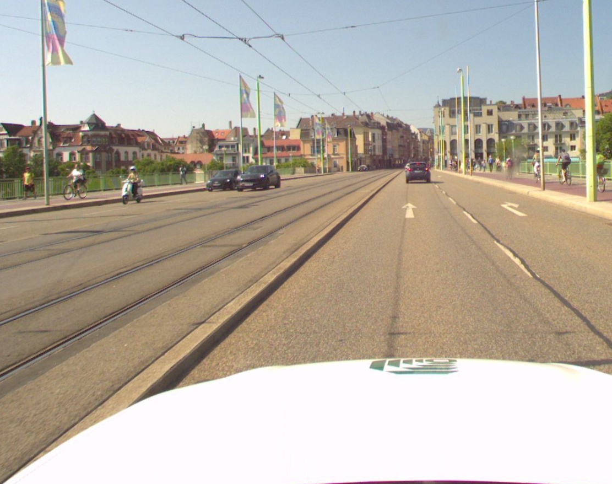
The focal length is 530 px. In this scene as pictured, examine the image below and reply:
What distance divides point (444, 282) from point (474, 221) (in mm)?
6486

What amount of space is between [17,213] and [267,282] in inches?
740

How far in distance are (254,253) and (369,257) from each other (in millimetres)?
1825

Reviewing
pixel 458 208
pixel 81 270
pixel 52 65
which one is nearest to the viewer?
pixel 81 270

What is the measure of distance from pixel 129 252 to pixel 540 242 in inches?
280

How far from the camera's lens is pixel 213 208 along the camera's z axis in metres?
19.0

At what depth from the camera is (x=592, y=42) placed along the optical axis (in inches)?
554

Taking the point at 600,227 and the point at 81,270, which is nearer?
the point at 81,270

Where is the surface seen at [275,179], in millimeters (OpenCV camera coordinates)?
(-1762, -4075, 36097)

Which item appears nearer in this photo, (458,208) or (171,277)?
(171,277)

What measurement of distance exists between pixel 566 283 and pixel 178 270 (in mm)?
5154

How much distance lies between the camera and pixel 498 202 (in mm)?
18215

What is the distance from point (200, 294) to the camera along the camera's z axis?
650 cm

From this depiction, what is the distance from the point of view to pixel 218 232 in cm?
1202

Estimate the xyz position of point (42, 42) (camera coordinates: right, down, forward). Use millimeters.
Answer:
(-10893, -8421, 24045)

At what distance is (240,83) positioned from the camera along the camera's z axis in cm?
4941

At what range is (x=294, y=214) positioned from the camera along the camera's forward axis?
15.4 m

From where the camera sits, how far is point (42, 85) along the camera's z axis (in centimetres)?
2421

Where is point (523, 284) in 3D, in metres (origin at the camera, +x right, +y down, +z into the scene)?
(2.65, 0.52, 6.27)

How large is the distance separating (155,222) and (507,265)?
34.0 feet

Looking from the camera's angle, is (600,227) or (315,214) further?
(315,214)

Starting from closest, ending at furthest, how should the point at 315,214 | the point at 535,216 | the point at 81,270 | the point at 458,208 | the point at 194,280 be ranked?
the point at 194,280 < the point at 81,270 < the point at 535,216 < the point at 315,214 < the point at 458,208

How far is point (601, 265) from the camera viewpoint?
6.95 m
